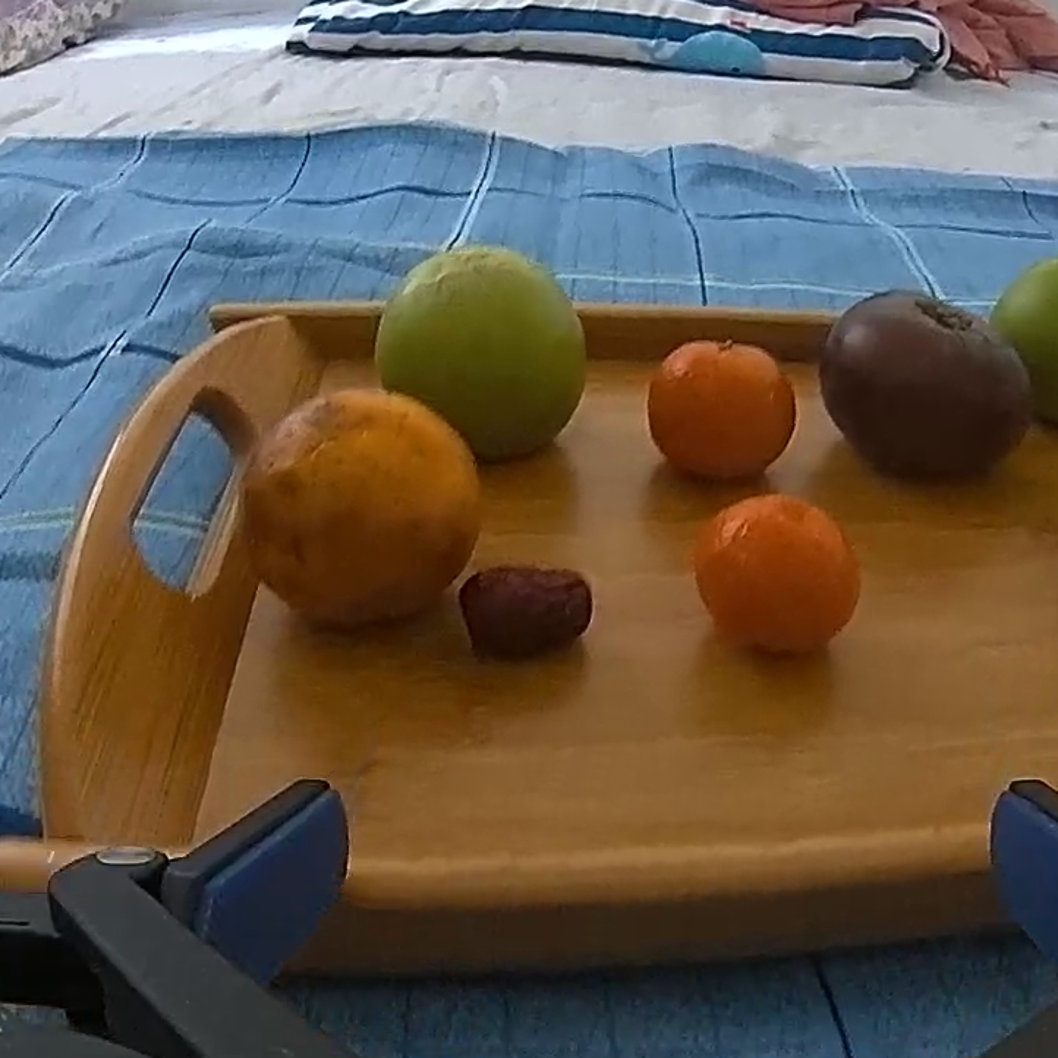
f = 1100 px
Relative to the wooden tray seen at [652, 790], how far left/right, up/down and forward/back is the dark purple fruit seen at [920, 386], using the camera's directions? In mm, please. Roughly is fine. right by 74, then up by 91, then forward by 96
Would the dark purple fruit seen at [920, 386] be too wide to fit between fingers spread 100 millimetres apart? No
